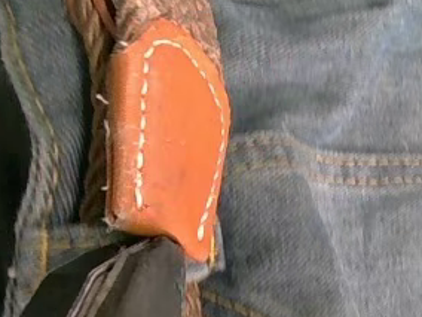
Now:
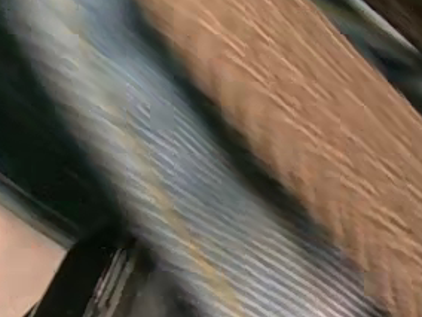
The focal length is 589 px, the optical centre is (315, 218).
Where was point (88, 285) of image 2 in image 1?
on the gripper
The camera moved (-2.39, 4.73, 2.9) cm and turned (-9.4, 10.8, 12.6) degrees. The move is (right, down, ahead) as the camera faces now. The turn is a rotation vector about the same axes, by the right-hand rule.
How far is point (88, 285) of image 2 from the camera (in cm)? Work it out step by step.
Match in image 1: it moves with the camera, so can't triangulate
Estimated depth ~ 6.6 cm
